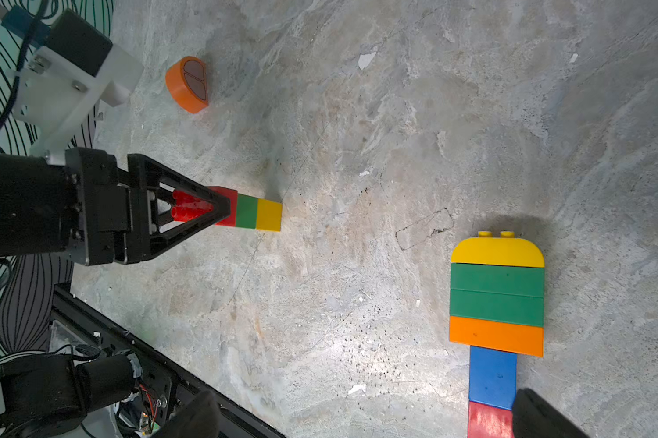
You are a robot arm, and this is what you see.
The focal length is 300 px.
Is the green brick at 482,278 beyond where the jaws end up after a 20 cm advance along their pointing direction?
no
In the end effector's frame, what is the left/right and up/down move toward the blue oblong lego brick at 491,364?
right 9.6 cm, down 8.7 cm
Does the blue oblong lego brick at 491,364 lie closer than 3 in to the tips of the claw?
no
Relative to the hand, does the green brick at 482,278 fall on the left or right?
right
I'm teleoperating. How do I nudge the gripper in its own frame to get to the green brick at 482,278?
right 9.1 cm, down 3.7 cm, forward 12.7 cm
